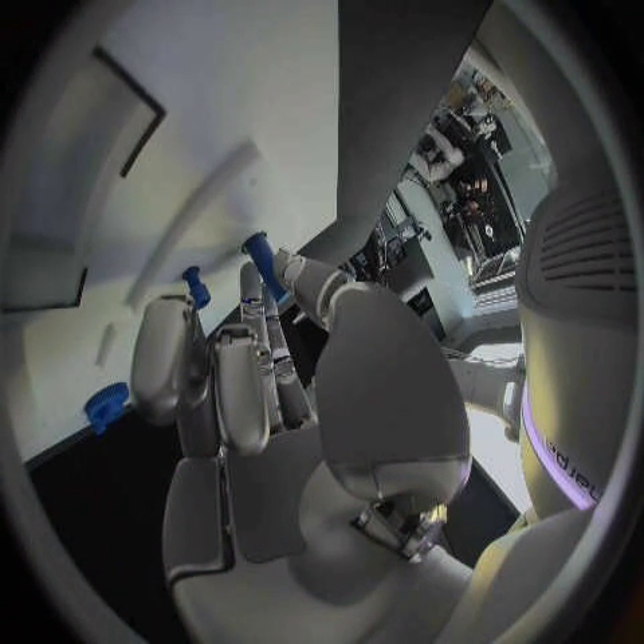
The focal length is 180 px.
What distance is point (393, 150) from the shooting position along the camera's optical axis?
0.147 meters

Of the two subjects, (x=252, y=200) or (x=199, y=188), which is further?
(x=252, y=200)

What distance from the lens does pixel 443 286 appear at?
2.684 m

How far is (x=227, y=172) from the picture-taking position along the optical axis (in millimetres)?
67

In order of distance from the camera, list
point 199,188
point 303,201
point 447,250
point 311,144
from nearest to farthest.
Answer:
point 199,188 < point 311,144 < point 303,201 < point 447,250

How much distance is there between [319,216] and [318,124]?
105mm

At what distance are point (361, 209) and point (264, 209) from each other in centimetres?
19.4

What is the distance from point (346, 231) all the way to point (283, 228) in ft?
0.610

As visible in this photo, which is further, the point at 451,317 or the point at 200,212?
the point at 451,317

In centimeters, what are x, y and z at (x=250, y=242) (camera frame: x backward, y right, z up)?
(-11.8, -4.8, 4.6)

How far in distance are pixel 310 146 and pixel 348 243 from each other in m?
0.324

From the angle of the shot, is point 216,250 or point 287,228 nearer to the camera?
point 216,250

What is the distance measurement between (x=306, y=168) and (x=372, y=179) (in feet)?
0.389

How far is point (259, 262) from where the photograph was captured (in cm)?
12.0

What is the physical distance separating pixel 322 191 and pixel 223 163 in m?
0.098

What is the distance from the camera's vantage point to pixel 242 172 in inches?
2.88

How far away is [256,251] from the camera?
118mm

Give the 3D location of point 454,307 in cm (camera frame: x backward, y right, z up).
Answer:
(-268.6, 244.6, 20.3)

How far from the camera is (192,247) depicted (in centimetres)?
8.4

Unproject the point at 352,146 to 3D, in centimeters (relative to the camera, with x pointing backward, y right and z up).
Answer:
(-11.1, 2.6, 10.6)

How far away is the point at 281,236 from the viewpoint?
6.20 inches

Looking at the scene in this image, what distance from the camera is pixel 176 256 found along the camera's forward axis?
0.260ft

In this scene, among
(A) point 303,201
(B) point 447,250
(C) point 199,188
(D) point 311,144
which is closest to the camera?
(C) point 199,188
